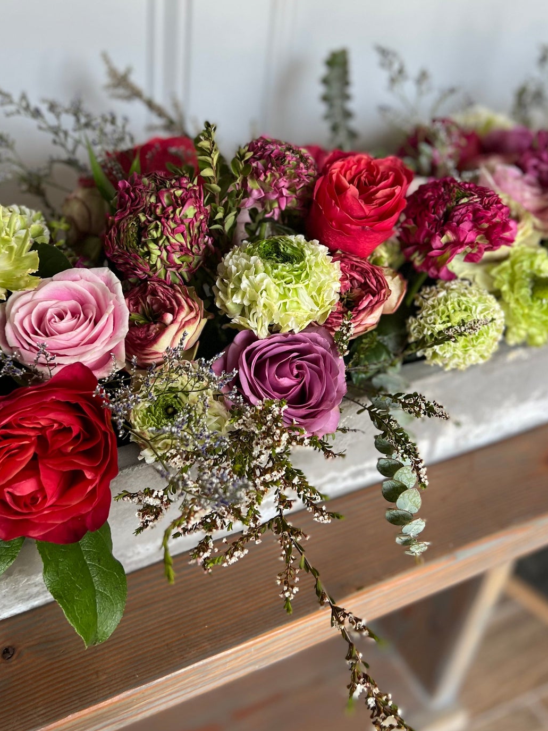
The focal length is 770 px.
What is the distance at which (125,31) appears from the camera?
837 mm

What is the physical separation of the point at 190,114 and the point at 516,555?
627 millimetres

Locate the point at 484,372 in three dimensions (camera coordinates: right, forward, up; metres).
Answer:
(0.21, 0.77, -0.01)

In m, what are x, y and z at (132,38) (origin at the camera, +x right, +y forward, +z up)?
(-0.16, 0.85, 0.37)

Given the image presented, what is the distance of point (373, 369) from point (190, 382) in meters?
0.19

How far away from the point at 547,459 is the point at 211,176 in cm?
51

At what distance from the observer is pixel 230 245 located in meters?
0.64

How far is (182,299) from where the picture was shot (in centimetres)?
58

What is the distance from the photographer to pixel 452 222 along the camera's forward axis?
2.12 ft

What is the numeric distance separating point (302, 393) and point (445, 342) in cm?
15

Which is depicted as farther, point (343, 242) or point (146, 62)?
point (146, 62)

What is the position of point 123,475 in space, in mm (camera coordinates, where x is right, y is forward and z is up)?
(-115, 585, -83)

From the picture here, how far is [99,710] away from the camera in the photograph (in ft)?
1.90

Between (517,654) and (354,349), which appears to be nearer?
(354,349)

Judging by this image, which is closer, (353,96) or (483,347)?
(483,347)

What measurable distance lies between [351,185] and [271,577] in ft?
1.12

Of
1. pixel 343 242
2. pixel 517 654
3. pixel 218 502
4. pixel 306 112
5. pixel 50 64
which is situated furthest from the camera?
pixel 517 654

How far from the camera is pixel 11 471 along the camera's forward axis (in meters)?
0.49

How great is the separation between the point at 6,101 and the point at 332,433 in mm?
499

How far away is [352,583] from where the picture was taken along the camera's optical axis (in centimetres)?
69

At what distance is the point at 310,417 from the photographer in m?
0.58

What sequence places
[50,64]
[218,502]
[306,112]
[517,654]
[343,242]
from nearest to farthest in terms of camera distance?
[218,502]
[343,242]
[50,64]
[306,112]
[517,654]

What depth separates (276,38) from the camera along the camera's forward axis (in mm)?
915
